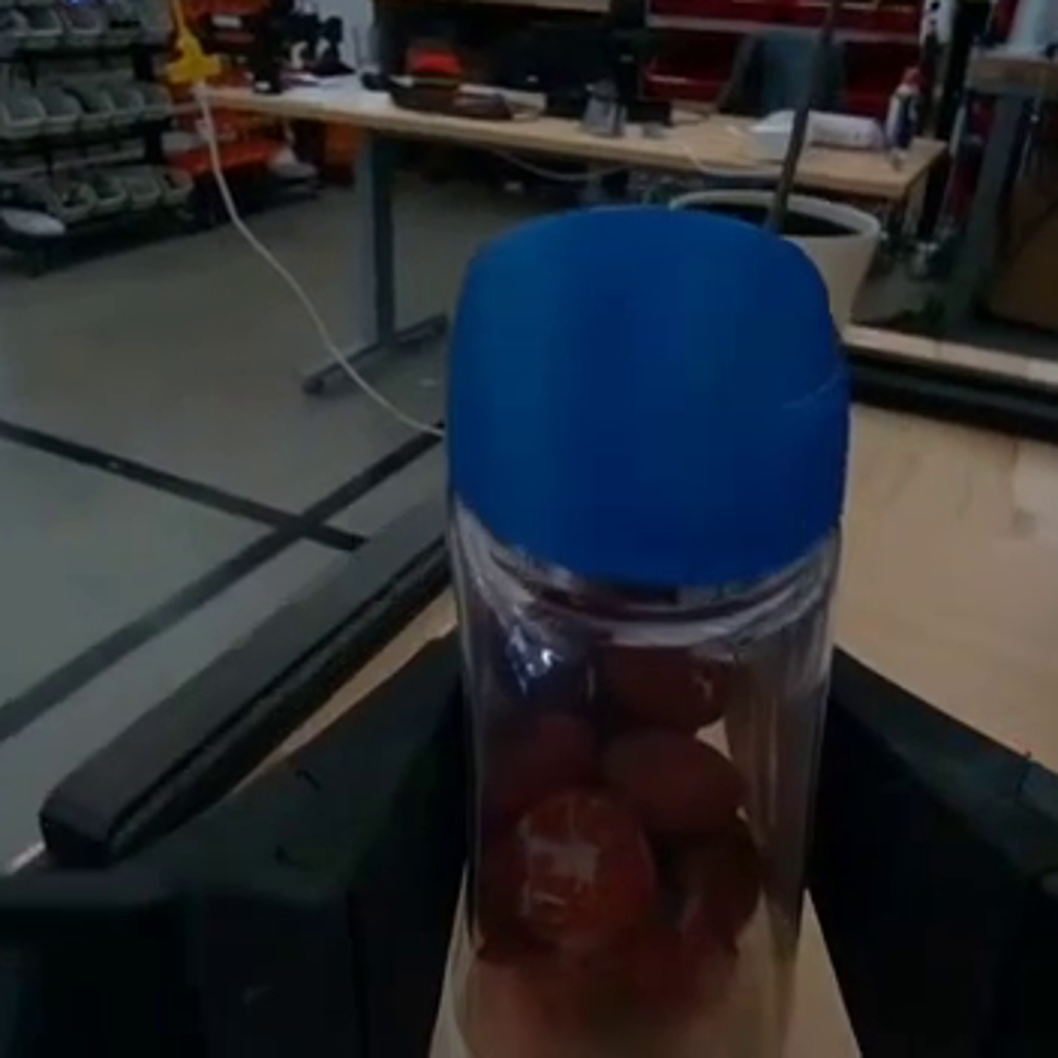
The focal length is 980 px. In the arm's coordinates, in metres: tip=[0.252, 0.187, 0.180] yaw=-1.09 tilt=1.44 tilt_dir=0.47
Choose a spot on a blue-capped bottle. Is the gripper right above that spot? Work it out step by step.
Blue-capped bottle: pixel (638, 578)
Spot straight below the gripper: (637, 695)
Gap right in the picture ≈ -0.003 m
Gap up in the picture ≈ -0.020 m, after correcting for the viewing angle (in raw pixels, the point is above the landing spot)
Picture right, in the arm's axes = (cos(yaw), sin(yaw)) = (cos(-1.09), sin(-1.09)) = (0.462, -0.887)
Picture up, in the arm's axes = (-sin(yaw), cos(yaw)) = (0.887, 0.462)
Move = gap right · picture right + gap up · picture up = -0.003 · (0.462, -0.887) + (-0.020) · (0.887, 0.462) = (-0.019, -0.007) m
New position = tip + move = (0.252, 0.187) + (-0.019, -0.007) = (0.233, 0.180) m
Distance to move = √((-0.019)² + (-0.007)²) = 0.02025 m
Lined up (within 0.02 m)? 0.02025 ≥ 0.02, so no
